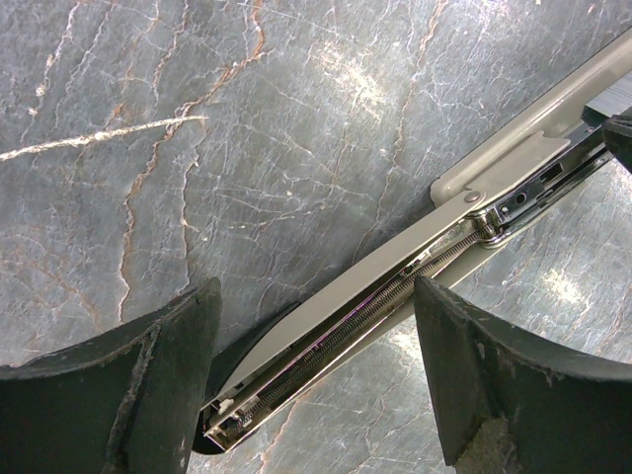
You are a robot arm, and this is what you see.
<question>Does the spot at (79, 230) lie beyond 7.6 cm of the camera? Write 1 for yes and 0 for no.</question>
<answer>1</answer>
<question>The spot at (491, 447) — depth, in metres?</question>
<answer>0.082 m</answer>
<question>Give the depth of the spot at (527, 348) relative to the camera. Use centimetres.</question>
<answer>8.0 cm</answer>
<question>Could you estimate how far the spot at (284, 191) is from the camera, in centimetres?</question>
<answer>15.1 cm</answer>
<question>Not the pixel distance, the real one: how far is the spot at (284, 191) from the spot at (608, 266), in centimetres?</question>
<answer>18.2 cm</answer>
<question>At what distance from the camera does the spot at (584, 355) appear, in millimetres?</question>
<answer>77 mm</answer>
